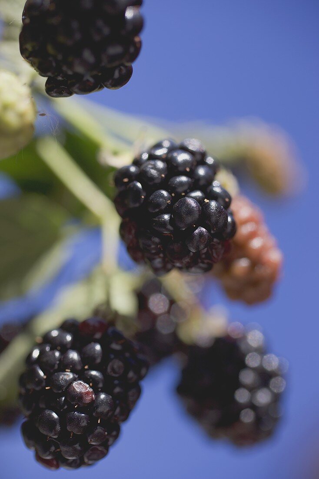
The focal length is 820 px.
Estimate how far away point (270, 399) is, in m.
0.167
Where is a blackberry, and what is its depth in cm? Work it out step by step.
Pixel: (79, 392)
Edge pixels: (48, 467), (106, 325)
Size in the image = sqrt((106 - 48)**2 + (467 - 325)**2) = 153 px
Physical size ~ 2.4 cm
Depth = focal length * physical size / size in the image = 820 * 2.4 / 153 = 12.9 cm
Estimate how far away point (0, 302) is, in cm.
16.7
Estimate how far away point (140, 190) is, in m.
0.126
